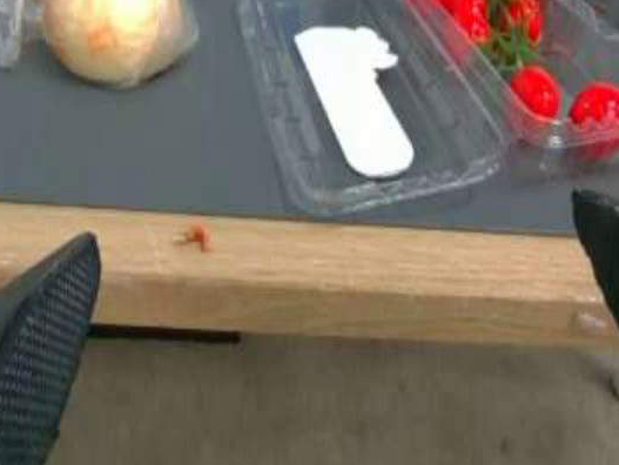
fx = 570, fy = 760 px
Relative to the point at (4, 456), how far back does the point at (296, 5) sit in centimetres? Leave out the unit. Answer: 30.2
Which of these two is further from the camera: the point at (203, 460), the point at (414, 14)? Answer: point at (203, 460)
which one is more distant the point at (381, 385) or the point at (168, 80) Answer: point at (381, 385)
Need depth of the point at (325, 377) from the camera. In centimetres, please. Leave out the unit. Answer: 115.6
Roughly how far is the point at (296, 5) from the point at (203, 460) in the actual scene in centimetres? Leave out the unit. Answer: 76.9
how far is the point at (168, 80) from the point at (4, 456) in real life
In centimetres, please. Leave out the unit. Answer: 25.5
